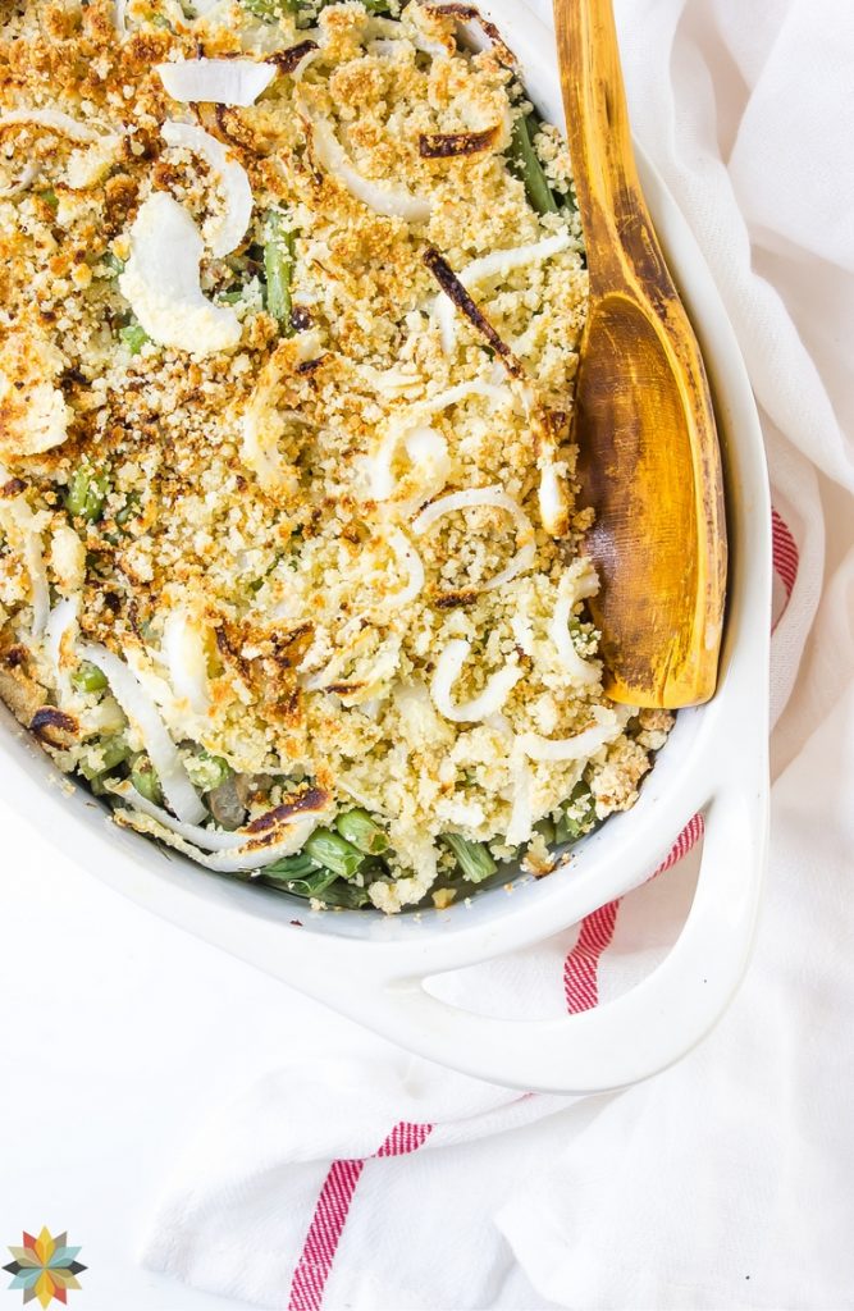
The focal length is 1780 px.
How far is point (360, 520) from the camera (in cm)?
45.4
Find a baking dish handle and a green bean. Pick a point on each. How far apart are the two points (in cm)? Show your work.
Baking dish handle: at (633, 1015), depth ≈ 43.8 cm
Green bean: at (279, 270), depth ≈ 45.4 cm
Difference across the image ≈ 20.6 cm
Depth difference = 45.4 − 43.8 = 1.6 cm
Straight-line distance = √(difference across the image² + depth difference²) = √(20.6² + 1.6²) = 20.7 cm
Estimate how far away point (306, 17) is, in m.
0.463
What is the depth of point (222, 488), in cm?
45.2
